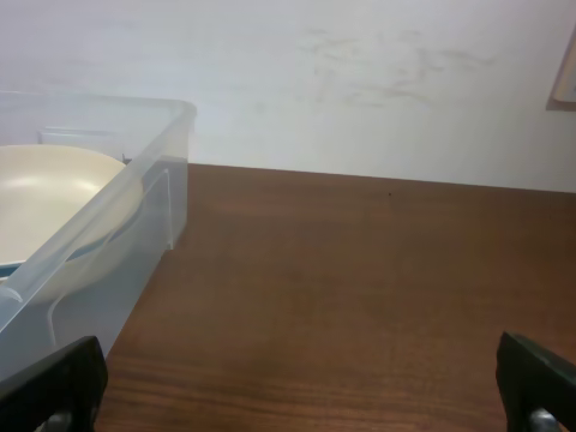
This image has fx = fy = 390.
- Out of pixel (413,249) and pixel (64,36), which is closer in?
- That's pixel (413,249).
- Compute the depth of pixel (221,262) in camera coordinates.
- Looks like 40.7 cm.
- Guess how far pixel (346,349) is from the lens.
- 31.2 cm, roughly.
